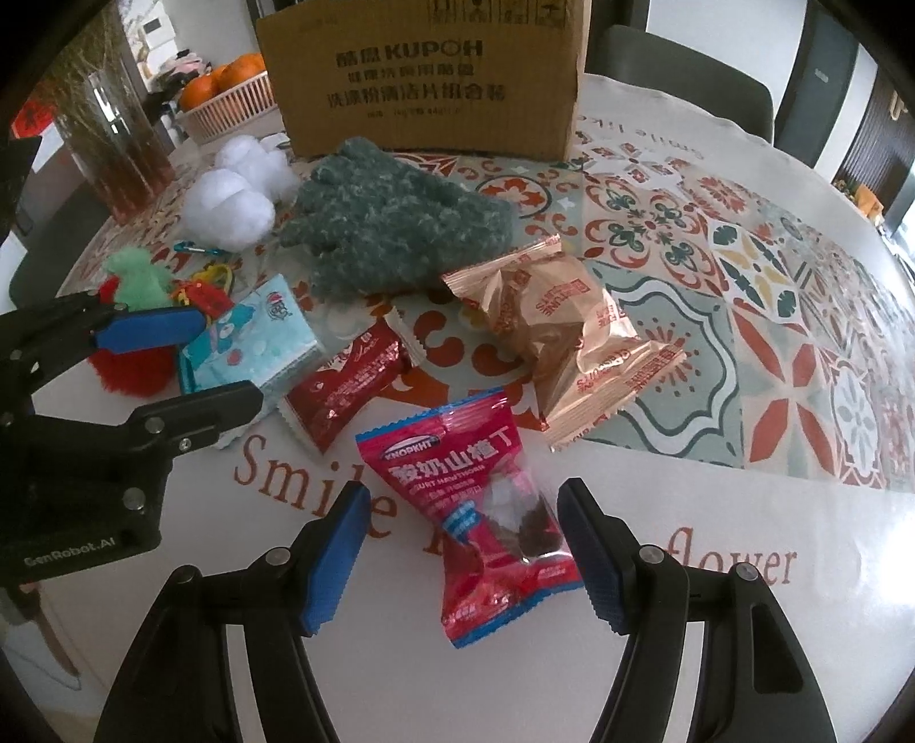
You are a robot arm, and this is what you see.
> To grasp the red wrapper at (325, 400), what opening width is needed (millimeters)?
22
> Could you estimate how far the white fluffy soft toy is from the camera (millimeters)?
145
